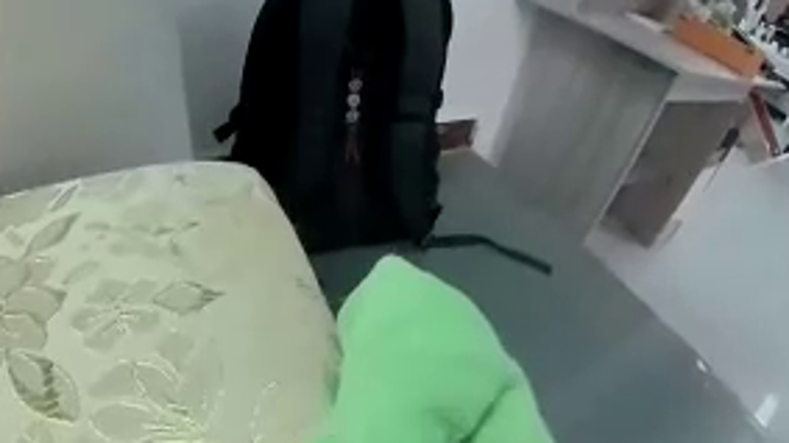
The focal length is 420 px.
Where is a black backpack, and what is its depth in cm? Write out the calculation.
Location: (341, 84)
Opposite edges: (241, 85), (439, 100)
Apparent size = sqrt((439 - 241)**2 + (100 - 85)**2) = 199 px
True size ~ 29.3 cm
Depth = focal length * true size / apparent size = 420 * 29.3 / 199 = 61.8 cm
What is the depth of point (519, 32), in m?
0.954
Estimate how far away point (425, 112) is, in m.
0.616
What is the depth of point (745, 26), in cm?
234.8
